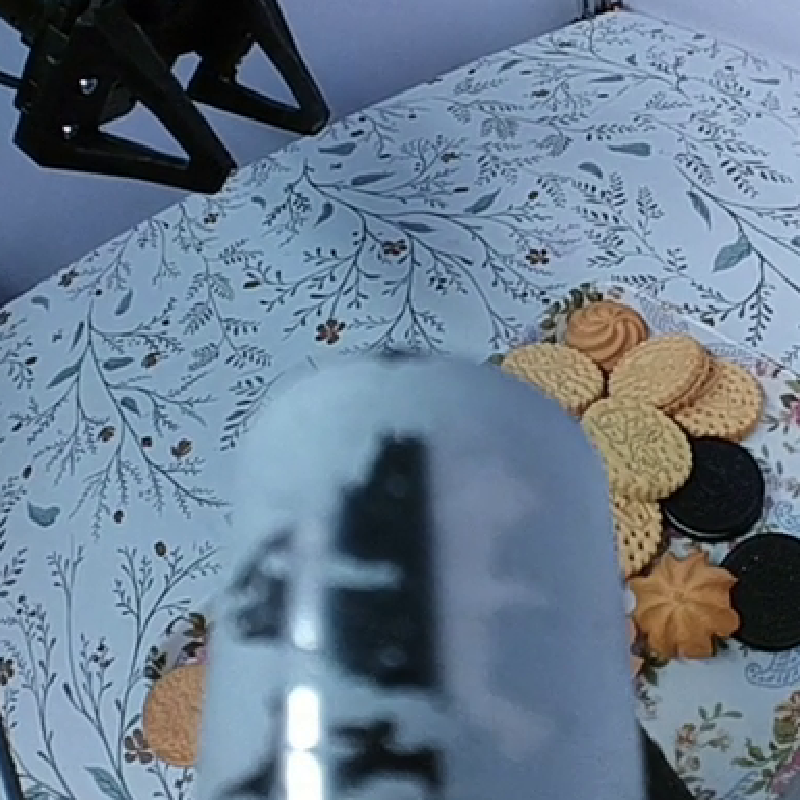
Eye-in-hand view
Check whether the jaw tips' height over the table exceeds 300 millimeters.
No.
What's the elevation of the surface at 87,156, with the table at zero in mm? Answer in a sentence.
Its height is 166 millimeters.
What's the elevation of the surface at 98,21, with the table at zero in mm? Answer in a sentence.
Its height is 213 millimeters.
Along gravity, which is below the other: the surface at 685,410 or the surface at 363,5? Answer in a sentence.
It's the surface at 685,410.
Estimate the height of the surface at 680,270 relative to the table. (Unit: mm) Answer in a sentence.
It's 0 millimeters up.
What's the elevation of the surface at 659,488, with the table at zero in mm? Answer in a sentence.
Its height is 30 millimeters.
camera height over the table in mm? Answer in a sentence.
The camera is at 260 millimeters.
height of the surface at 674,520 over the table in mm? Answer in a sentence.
It's 15 millimeters up.
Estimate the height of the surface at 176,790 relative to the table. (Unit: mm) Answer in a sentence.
It's 0 millimeters up.
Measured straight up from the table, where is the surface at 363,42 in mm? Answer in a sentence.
It's 31 millimeters up.
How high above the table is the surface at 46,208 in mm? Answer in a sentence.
It's 23 millimeters up.
